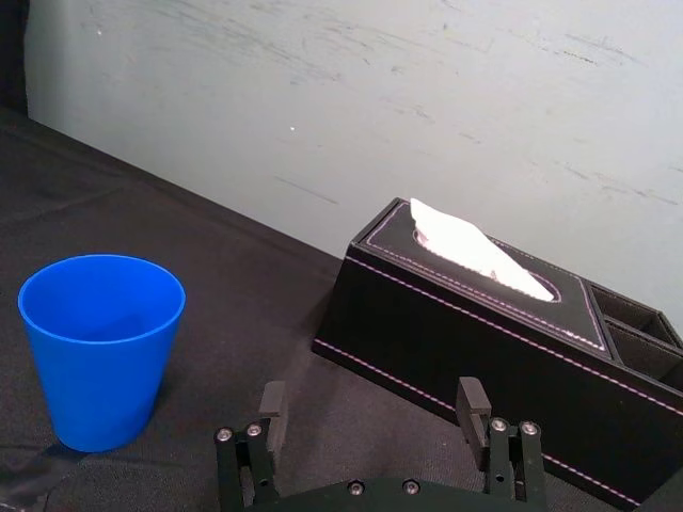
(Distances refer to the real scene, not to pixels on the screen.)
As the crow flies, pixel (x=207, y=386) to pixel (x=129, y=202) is 25 centimeters.
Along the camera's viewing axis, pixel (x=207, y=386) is 26 centimeters out.
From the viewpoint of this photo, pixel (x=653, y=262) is 58 centimeters away.
